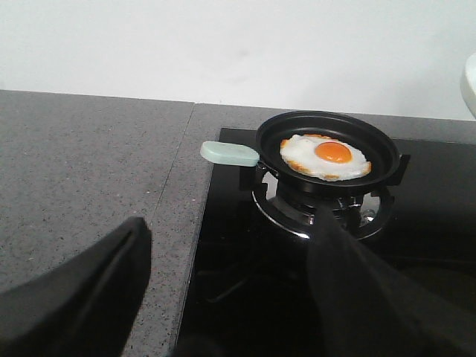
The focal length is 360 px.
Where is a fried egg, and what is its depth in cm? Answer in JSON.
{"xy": [314, 155], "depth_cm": 42.9}
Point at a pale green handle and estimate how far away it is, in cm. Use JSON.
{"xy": [219, 152], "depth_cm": 34.7}
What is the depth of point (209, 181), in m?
0.507
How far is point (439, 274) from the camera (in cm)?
38.2
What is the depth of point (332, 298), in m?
0.102
